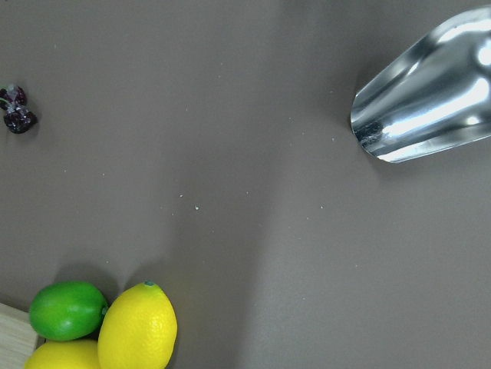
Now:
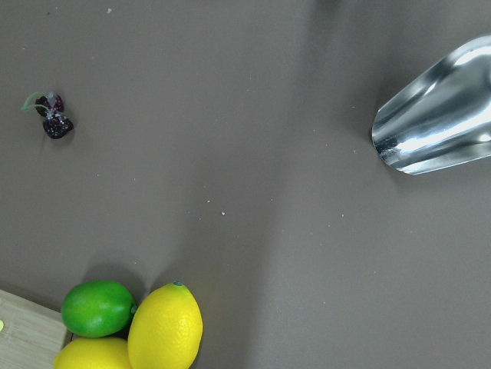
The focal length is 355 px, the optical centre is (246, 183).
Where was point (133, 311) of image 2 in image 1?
[104, 313]
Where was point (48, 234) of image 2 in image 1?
[17, 234]
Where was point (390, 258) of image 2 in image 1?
[373, 251]
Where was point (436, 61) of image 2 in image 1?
[418, 37]
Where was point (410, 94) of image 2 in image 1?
[391, 75]
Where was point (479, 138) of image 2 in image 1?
[466, 121]
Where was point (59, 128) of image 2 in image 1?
[21, 122]
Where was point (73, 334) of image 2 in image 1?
[44, 337]
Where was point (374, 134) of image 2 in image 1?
[354, 120]
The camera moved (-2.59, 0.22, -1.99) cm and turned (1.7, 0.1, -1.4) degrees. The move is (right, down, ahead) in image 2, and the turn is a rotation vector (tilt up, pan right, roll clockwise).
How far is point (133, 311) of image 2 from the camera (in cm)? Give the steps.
Same point in image 1: (104, 313)
Lens distortion: small
With the camera's turn undone = (104, 313) rotated by (-1.7, -0.1, 1.4) degrees = (98, 322)
Shift in x = 98 - 133 = -35 px
Pixels from centre = 98 - 246 = -148 px
Depth = (focal length × move right - pixels from centre × move ahead) / shift = (355 × (-2.59) - (-148) × (-1.99)) / (-35) = (-919.45 - 294.52) / (-35) = -1213.97 / (-35) = 34.7 cm
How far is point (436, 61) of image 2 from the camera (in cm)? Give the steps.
Same point in image 1: (418, 37)
Lens distortion: small
With the camera's turn undone = (418, 37) rotated by (-1.7, -0.1, 1.4) degrees = (419, 53)
Shift in x = 419 - 436 = -17 px
Pixels from centre = 419 - 246 = 173 px
Depth = (focal length × move right - pixels from centre × move ahead) / shift = (355 × (-2.59) - 173 × (-1.99)) / (-17) = (-919.45 - (-344.27)) / (-17) = -575.18 / (-17) = 33.8 cm
